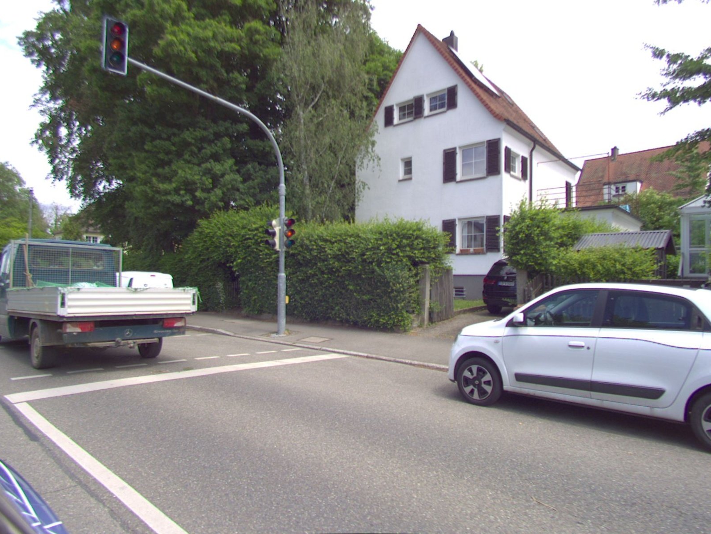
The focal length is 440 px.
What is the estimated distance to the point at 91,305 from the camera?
224 inches

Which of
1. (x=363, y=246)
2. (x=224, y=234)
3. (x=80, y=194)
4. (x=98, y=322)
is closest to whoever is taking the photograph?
(x=98, y=322)

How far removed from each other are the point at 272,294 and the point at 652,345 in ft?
40.1

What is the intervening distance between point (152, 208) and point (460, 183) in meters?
13.3

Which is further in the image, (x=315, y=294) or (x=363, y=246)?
(x=315, y=294)

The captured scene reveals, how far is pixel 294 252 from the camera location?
552 inches

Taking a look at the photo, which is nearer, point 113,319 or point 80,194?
point 113,319

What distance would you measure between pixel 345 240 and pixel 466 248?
684 cm

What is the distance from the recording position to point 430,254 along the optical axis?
12.4 meters

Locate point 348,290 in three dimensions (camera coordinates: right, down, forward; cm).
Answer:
(-21, 65, 1266)

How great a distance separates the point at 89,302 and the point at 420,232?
8.17 m

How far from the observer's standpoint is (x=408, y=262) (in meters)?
11.7

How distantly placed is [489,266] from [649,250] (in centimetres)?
716

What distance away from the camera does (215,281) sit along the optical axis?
57.9ft

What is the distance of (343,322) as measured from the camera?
41.9ft

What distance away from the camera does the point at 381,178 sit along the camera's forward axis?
20215 mm

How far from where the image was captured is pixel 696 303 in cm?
436

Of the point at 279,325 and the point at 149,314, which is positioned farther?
the point at 279,325

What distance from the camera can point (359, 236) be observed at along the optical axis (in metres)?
12.4

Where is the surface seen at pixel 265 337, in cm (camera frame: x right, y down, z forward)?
(-248, 187, 1226)

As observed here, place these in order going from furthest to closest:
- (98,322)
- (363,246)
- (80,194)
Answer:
(80,194) > (363,246) > (98,322)

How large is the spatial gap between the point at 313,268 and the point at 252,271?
125 inches

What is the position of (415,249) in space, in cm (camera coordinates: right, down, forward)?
(161, -44, 1191)
